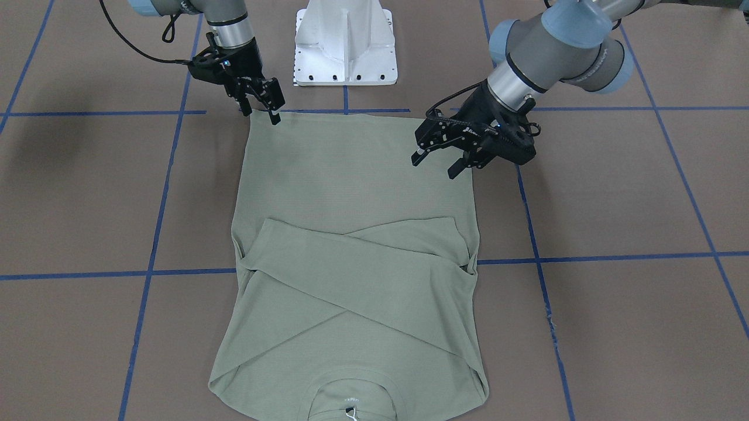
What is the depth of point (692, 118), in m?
1.04
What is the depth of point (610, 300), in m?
0.83
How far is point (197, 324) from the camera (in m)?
0.78
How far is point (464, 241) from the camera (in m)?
0.86
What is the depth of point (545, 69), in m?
0.52
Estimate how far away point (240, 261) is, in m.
0.81
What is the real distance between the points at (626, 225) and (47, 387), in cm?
119.4
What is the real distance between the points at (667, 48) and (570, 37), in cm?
91.4
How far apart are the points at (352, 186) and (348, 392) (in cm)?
42.4
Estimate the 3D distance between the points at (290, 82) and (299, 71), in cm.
3.7
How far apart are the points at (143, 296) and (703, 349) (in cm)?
110.4
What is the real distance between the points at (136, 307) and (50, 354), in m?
0.16
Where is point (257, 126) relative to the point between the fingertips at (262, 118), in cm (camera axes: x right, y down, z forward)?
-3.0, 0.2, 6.1
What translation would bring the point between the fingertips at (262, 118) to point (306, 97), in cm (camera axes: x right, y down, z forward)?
7.9, -8.0, 11.5
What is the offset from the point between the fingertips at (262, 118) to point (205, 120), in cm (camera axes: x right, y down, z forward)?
-15.6, -1.3, 6.8
